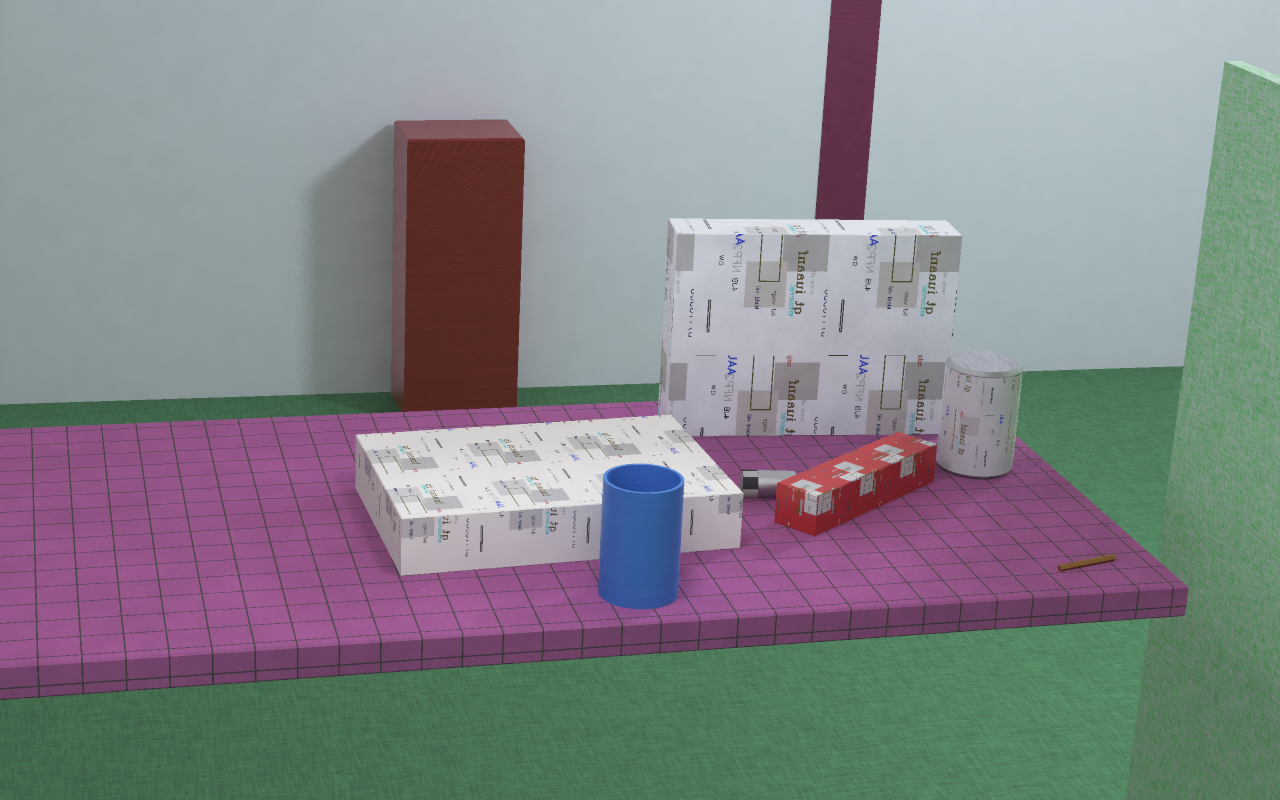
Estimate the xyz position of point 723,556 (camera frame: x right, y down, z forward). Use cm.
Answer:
(7.3, 13.7, 201.2)

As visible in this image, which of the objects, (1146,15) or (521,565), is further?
(1146,15)

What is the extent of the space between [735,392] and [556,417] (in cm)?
18.6

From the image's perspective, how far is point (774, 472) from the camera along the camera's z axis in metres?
2.137

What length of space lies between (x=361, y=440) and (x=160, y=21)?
2341mm

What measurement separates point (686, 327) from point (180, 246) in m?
2.322

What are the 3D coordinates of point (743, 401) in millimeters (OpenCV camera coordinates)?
(103, 1, 2286)

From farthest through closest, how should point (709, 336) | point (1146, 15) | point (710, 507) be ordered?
point (1146, 15) → point (709, 336) → point (710, 507)

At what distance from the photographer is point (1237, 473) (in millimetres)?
2439

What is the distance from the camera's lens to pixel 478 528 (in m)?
1.946

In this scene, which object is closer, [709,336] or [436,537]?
[436,537]

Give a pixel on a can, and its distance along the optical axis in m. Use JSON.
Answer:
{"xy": [979, 414], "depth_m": 2.190}

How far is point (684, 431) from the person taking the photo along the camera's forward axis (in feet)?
7.054

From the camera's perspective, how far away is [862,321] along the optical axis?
7.465ft

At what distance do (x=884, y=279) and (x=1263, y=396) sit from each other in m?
0.438

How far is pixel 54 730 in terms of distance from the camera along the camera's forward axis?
318.9 cm

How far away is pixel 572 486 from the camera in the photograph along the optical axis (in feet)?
6.583

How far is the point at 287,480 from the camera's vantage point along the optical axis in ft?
6.989
